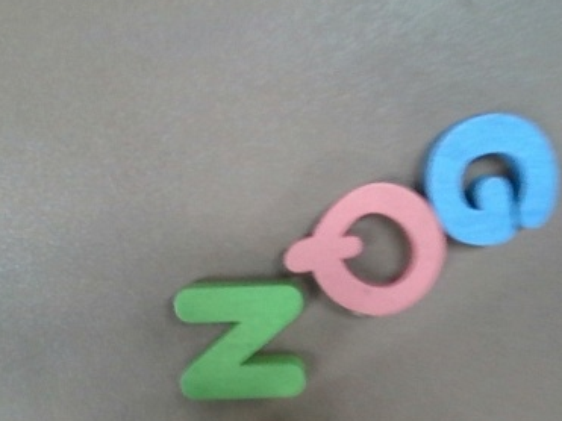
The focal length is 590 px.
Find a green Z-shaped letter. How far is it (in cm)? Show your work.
Pixel: (231, 370)
Opposite edges: (238, 283), (241, 398)
Size in the image = sqrt((241 - 238)^2 + (398 - 283)^2) = 115 px
Actual size ≈ 3.0 cm
Distance from the camera = focal length * actual size / size in the image = 590 * 3.0 / 115 = 15.4 cm
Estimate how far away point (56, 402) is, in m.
0.16
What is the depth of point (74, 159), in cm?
14.4
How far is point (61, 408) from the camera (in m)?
0.16
